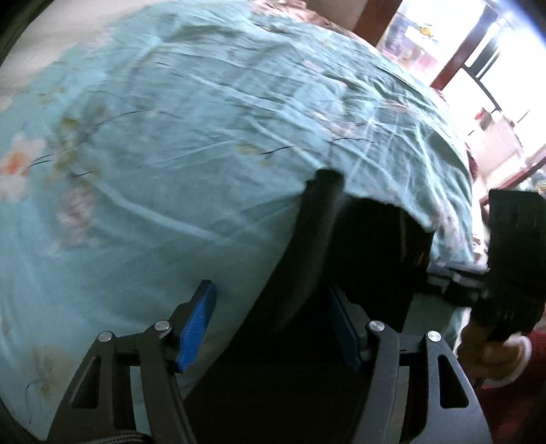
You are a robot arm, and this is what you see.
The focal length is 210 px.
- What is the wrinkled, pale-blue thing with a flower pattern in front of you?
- A floral bedsheet
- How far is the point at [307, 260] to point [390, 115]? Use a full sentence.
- The segment joining the point at [307, 260] and point [390, 115] has a length of 0.238 meters.
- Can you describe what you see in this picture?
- Black gripper fingers are over a dark piece of fabric lying on a light-blue floral sheet, with another black robotic hand or gripper at the right edge.
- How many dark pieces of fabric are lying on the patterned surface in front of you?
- There is one dark piece of fabric.
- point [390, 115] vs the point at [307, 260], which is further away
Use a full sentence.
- Of the two, point [390, 115] and the point at [307, 260], the farther is point [390, 115].
